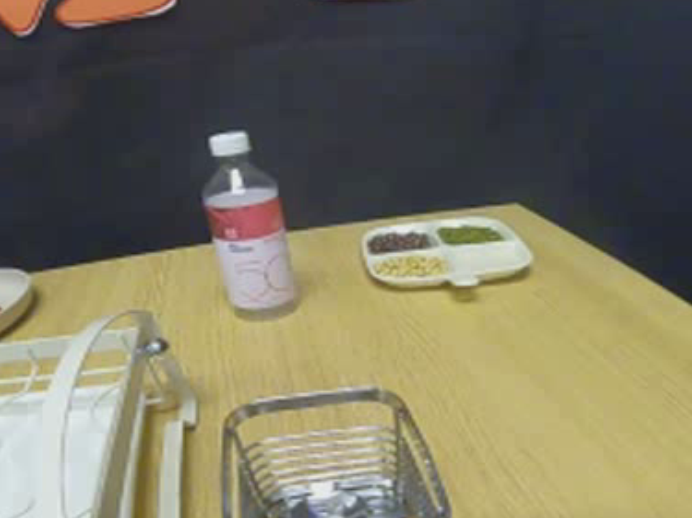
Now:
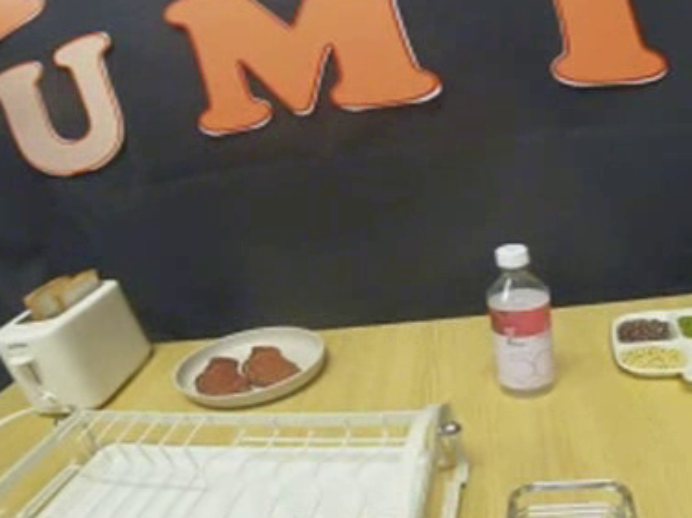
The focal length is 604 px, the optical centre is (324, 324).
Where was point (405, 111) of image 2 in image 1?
[133, 26]
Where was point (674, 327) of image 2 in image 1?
[434, 238]
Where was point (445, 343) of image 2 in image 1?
[172, 272]
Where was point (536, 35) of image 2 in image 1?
out of view
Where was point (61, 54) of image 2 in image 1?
out of view
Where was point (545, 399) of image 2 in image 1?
[287, 319]
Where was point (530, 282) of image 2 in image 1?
[256, 179]
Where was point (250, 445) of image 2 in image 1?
out of view
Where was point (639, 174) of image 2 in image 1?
[388, 90]
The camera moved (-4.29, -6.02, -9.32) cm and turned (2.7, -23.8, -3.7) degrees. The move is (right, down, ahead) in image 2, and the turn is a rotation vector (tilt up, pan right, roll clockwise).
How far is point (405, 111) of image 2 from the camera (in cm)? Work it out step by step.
In image 1: (133, 26)
Lens distortion: too large to triangulate
Estimated depth ≈ 78.8 cm
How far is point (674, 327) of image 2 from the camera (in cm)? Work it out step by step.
In image 1: (434, 238)
Lens distortion: too large to triangulate
Estimated depth ≈ 60.1 cm
